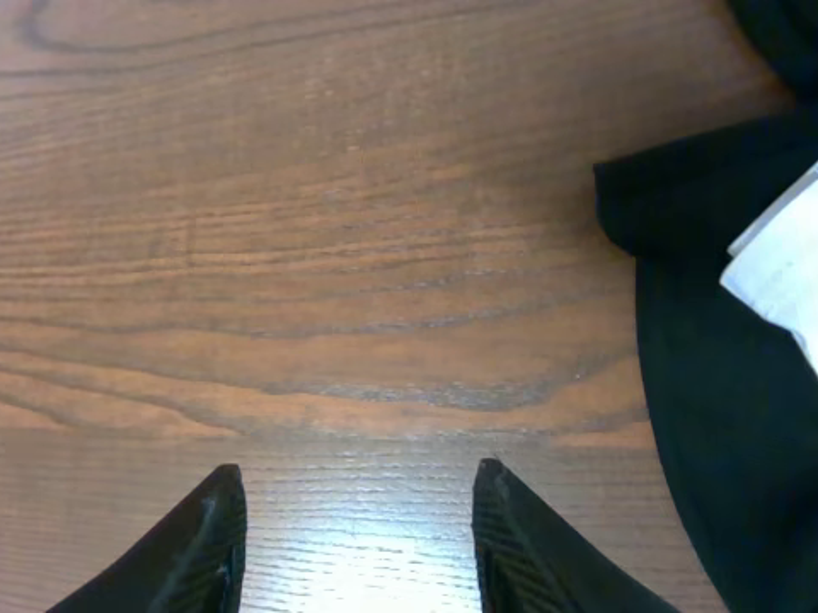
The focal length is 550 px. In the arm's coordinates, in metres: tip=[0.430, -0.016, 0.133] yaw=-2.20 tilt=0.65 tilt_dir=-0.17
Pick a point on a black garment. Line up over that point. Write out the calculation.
Black garment: at (786, 482)
Where the gripper would land: (465, 437)
Offset right in the picture ≈ 0.109 m
Offset up in the picture ≈ -0.011 m
Picture right, in the arm's axes = (cos(yaw), sin(yaw)) = (cos(-2.20), sin(-2.20)) = (-0.589, -0.808)
Picture up, in the arm's axes = (-sin(yaw), cos(yaw)) = (0.808, -0.589)
Move = offset right * picture right + offset up * picture up = 0.109 * (-0.589, -0.808) + (-0.011) * (0.808, -0.589) = (-0.073, -0.082) m
Goal = tip + move = (0.430, -0.016) + (-0.073, -0.082) = (0.357, -0.098) m
Distance to move = sqrt((-0.073)^2 + (-0.082)^2) = 0.110 m
Lined up to begin with (within 0.02 m)? 0.110 >= 0.02, so no
